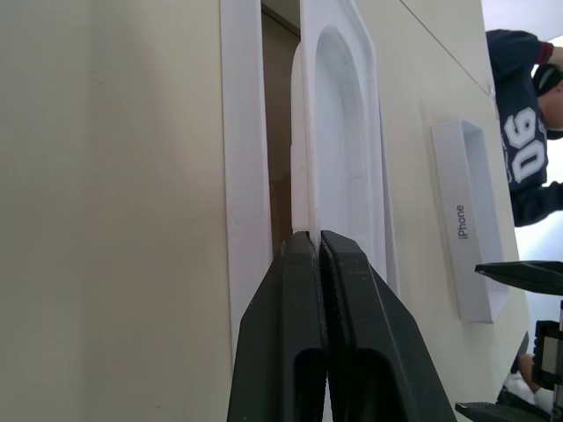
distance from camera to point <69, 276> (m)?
In this image, the depth of point <69, 276> is roughly 0.091m.
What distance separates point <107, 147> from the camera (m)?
Measured from the camera, point <107, 147> is 0.101m away.
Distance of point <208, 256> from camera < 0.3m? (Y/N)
Y.
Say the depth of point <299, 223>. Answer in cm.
From the viewpoint of this photo, point <299, 223> is 10.7cm away.
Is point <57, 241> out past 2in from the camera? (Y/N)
Y.
